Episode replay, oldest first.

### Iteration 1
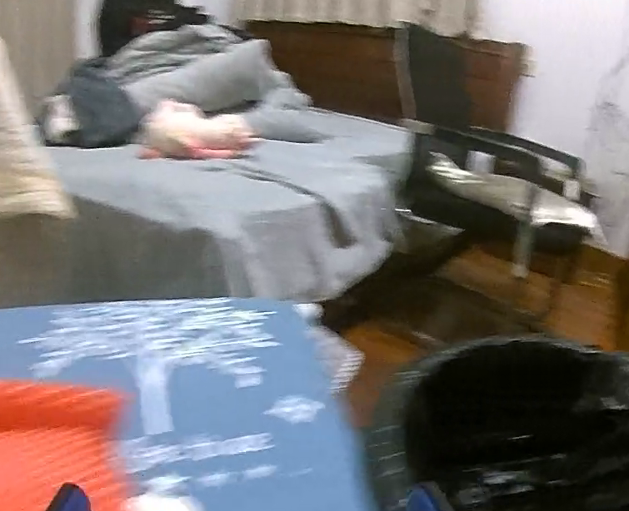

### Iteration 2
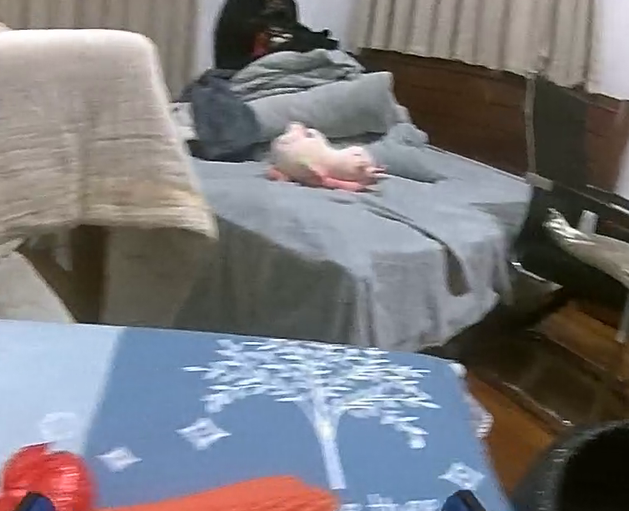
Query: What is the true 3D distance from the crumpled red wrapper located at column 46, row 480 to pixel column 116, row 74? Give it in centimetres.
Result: Around 54.4 centimeters
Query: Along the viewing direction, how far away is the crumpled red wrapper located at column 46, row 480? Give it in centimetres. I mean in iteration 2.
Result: Around 22.5 centimeters
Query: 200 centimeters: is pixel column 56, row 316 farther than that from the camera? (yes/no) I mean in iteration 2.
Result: No
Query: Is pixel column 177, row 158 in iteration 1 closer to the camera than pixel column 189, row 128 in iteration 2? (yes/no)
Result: Yes
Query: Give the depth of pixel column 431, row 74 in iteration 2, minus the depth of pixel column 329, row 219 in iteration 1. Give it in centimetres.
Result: 173.6 centimeters
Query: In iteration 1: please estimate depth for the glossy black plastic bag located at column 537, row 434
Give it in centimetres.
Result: Around 44.6 centimeters
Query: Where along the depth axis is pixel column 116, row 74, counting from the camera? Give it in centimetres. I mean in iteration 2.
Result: Around 61.4 centimeters
